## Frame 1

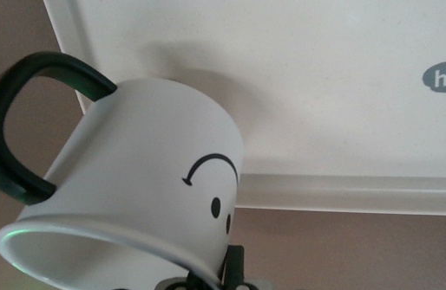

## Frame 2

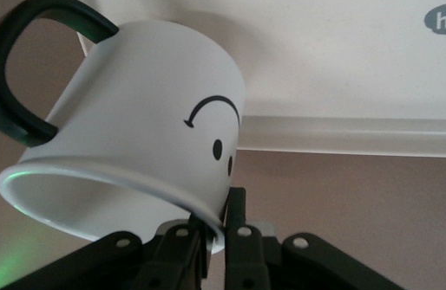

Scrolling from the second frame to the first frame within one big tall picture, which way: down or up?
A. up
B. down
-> A
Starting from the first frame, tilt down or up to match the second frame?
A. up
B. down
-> B
